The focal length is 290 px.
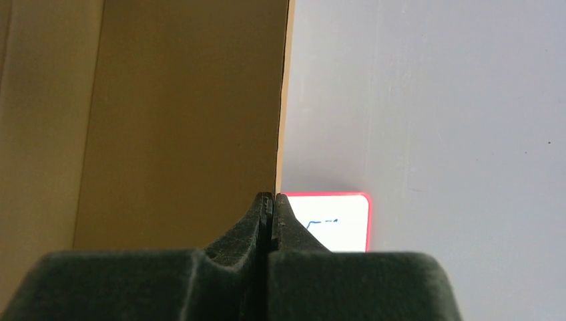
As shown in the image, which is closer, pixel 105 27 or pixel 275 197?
pixel 275 197

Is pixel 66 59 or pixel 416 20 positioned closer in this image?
pixel 66 59

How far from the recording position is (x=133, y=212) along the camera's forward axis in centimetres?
21.3

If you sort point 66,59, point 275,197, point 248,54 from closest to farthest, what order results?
point 275,197 → point 248,54 → point 66,59

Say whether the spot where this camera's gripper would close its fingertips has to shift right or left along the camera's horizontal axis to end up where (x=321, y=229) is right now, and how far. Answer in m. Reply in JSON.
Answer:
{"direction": "right", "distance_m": 0.066}

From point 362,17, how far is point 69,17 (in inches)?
17.19

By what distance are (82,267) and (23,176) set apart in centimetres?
23.3

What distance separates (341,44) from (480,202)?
0.349 meters

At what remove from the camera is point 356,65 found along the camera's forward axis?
509 mm

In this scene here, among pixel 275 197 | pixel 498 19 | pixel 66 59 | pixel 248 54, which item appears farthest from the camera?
pixel 498 19

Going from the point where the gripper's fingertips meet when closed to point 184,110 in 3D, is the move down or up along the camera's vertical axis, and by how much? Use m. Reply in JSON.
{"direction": "up", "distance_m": 0.055}

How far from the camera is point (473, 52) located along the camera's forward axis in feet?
1.450

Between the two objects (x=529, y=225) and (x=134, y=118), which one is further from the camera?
(x=529, y=225)

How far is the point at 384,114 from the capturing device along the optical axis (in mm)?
500

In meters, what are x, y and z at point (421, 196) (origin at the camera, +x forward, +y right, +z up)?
(0.489, 0.232, -0.058)

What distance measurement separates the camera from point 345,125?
1.721 feet

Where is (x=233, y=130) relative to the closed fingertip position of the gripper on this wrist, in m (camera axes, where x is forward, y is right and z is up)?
(0.042, -0.029, 0.040)

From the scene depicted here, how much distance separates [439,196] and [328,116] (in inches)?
9.14

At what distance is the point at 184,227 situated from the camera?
200 mm

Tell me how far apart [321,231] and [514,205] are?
29.7 cm

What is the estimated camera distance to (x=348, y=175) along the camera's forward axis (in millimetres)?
531

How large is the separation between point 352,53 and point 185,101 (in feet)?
1.280

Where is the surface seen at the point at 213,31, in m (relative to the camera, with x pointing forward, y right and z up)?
(0.198, -0.049, 0.089)

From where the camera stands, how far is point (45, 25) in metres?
0.199

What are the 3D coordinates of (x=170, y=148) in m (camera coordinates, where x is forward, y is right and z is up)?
(0.205, -0.081, 0.009)

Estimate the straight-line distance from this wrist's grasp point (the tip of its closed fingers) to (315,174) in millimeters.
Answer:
407

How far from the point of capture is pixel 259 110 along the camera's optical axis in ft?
0.608
